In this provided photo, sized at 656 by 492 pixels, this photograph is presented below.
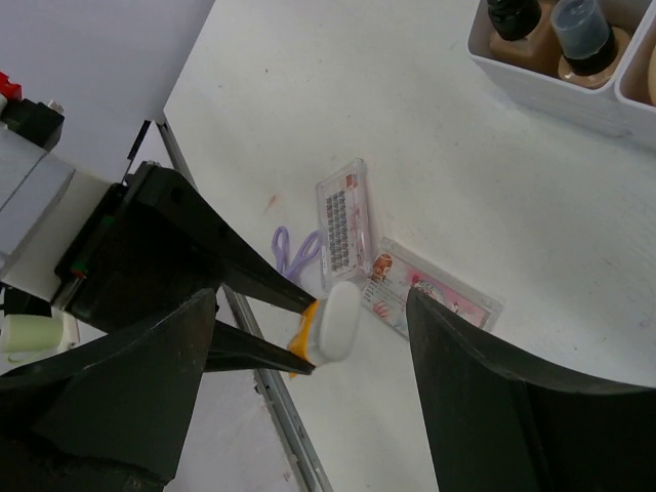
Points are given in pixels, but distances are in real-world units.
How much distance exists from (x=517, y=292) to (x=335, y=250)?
0.173 metres

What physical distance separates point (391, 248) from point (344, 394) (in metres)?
0.143

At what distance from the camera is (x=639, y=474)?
0.141ft

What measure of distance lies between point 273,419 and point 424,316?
0.363 metres

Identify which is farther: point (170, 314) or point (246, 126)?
point (246, 126)

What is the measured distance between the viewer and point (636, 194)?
0.790ft

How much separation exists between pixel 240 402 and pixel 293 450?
0.099 meters

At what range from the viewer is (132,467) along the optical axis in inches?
3.39

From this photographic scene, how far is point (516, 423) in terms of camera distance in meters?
0.063

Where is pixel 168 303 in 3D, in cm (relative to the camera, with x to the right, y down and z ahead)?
(-7.7, 2.5, 19.3)

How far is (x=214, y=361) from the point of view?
0.227 meters

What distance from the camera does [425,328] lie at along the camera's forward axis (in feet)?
0.394

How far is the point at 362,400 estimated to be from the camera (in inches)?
14.11

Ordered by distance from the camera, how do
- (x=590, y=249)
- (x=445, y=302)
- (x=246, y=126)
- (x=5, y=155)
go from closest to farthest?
(x=5, y=155), (x=590, y=249), (x=445, y=302), (x=246, y=126)

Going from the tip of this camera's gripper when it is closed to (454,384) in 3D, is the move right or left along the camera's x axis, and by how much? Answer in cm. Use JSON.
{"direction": "right", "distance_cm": 3.6}

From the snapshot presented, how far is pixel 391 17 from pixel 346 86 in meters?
0.077

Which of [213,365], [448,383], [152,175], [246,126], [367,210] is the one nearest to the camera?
[448,383]

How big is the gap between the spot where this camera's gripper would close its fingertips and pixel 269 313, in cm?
32.5

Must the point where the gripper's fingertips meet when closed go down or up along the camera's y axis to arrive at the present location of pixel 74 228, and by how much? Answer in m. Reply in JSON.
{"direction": "up", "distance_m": 0.026}

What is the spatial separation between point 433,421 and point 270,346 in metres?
0.115

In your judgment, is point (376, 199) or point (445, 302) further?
point (376, 199)

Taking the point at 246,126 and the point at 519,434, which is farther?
the point at 246,126

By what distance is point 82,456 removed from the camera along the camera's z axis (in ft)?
0.227

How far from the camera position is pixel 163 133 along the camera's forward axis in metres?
0.756

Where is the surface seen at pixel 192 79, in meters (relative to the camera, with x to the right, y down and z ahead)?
(-0.236, -0.299, 0.690)

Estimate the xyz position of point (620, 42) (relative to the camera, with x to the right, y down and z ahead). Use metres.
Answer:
(0.149, -0.107, 0.202)

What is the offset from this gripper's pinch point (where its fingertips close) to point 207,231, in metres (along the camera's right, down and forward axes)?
(-0.054, -0.027, 0.052)
